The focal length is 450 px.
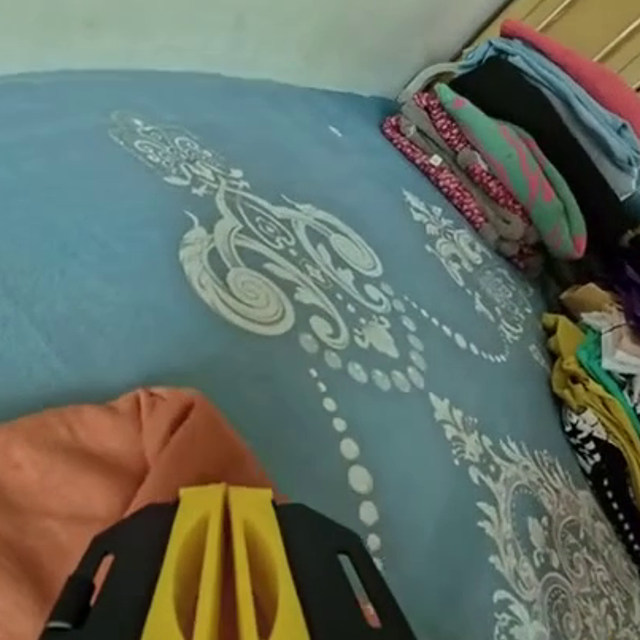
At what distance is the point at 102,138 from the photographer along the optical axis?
0.51 meters

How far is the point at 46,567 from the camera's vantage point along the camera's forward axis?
0.581ft

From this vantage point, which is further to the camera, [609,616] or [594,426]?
[594,426]

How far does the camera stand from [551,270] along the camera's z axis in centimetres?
124.8

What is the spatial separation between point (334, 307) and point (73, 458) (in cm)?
35.8

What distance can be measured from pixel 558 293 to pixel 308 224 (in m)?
0.91

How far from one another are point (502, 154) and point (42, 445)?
1.21 meters

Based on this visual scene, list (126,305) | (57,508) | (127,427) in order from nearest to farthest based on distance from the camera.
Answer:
(57,508), (127,427), (126,305)

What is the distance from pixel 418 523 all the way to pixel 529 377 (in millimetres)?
525

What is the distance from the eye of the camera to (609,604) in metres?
0.57

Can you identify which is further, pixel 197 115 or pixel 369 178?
pixel 369 178

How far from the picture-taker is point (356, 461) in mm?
393

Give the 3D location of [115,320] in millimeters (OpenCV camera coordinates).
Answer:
(-158, -8, 337)

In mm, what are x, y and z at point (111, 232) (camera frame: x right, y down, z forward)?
(-186, -93, 403)

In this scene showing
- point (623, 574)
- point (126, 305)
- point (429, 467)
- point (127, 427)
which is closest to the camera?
point (127, 427)

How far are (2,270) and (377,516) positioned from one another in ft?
1.23

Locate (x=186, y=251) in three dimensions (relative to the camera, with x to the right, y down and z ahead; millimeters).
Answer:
(-126, -72, 442)

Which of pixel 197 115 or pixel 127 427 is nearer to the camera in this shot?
pixel 127 427

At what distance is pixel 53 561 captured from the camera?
182mm

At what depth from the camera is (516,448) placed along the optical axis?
61.8 centimetres

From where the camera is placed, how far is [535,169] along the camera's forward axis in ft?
3.61

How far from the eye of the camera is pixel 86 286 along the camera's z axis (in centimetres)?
34.3

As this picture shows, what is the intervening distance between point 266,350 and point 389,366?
173 millimetres
